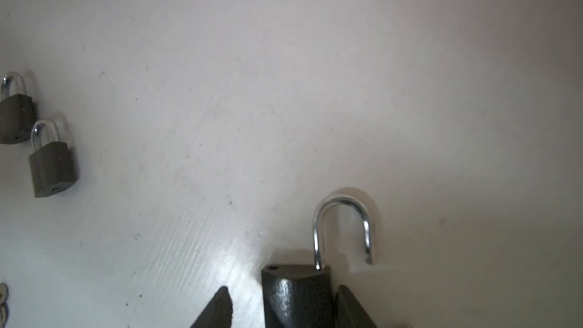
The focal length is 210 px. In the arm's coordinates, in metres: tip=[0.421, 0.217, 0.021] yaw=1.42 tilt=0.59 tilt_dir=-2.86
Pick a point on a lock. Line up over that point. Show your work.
Lock: at (298, 295)
Where the gripper would land: (281, 298)
Gap right in the image ≈ 0.008 m
Gap up in the image ≈ 0.003 m
Image right, in the arm's axes = (cos(yaw), sin(yaw)) = (cos(1.42), sin(1.42)) = (0.150, 0.989)
Image up, in the arm's axes = (-sin(yaw), cos(yaw)) = (-0.989, 0.150)
Move = gap right × image right + gap up × image up = 0.008 × (0.150, 0.989) + 0.003 × (-0.989, 0.150) = (-0.002, 0.008) m
Target = tip + move = (0.421, 0.217) + (-0.002, 0.008) = (0.419, 0.225) m
Distance to move = √((-0.002)² + 0.008²) = 0.008 m
Already lined up (within 0.02 m)? 0.008 < 0.02, so yes
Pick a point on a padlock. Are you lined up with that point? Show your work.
Padlock: at (53, 169)
Where the gripper would land: (281, 298)
Gap right in the image ≈ -0.163 m
Gap up in the image ≈ 0.058 m
Image right, in the arm's axes = (cos(yaw), sin(yaw)) = (cos(1.42), sin(1.42)) = (0.150, 0.989)
Image up, in the arm's axes = (-sin(yaw), cos(yaw)) = (-0.989, 0.150)
Move = gap right × image right + gap up × image up = -0.163 × (0.150, 0.989) + 0.058 × (-0.989, 0.150) = (-0.082, -0.153) m
Target = tip + move = (0.421, 0.217) + (-0.082, -0.153) = (0.339, 0.064) m
Distance to move = √((-0.082)² + (-0.153)²) = 0.174 m
Lined up (within 0.02 m)? 0.174 ≥ 0.02, so no
